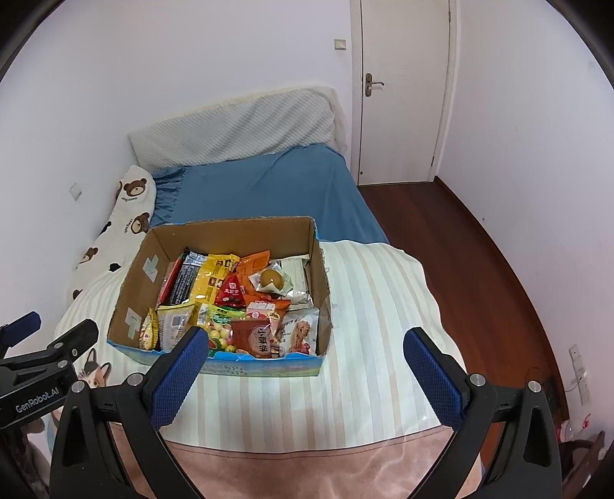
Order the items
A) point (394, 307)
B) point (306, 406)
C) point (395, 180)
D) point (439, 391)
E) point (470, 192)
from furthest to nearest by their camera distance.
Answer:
1. point (395, 180)
2. point (470, 192)
3. point (394, 307)
4. point (306, 406)
5. point (439, 391)

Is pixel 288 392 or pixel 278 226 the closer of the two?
pixel 288 392

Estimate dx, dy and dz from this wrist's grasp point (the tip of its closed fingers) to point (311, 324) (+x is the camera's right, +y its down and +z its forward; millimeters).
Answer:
(8, 56, 200)

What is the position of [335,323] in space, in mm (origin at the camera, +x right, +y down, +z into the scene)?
(53, 109, 395)

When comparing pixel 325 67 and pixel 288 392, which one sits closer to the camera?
pixel 288 392

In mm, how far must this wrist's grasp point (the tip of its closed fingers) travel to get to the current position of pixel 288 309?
254

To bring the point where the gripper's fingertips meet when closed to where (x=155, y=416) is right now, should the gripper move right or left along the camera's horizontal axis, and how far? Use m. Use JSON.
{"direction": "left", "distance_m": 0.051}

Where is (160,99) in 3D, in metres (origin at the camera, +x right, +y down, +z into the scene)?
(-0.961, -1.062, 1.091)

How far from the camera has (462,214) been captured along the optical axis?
1.678 metres

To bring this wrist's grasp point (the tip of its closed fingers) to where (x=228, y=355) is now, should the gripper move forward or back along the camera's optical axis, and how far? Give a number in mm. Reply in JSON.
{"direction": "forward", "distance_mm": 121}

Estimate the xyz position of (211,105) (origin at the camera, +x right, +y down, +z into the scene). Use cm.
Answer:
(-61.0, -100.3, 122.5)

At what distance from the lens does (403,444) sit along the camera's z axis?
25.9 centimetres

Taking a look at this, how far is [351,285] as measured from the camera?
44.0 centimetres

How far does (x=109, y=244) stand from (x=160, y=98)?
1.009 metres

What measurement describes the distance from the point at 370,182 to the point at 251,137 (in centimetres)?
108.7

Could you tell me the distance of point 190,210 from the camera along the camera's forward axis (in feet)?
3.774

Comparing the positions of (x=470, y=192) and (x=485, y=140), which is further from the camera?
(x=470, y=192)

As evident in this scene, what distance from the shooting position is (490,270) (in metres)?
1.306

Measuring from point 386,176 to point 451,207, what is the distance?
25.34 inches

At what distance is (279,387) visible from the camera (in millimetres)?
324

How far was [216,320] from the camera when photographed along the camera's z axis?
348 mm

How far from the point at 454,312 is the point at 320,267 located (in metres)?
1.184

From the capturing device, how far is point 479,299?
1176 mm

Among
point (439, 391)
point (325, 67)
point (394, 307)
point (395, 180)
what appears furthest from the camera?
point (395, 180)

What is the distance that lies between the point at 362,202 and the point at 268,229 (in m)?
0.780

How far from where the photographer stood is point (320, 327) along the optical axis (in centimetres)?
32.4

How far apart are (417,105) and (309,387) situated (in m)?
1.934
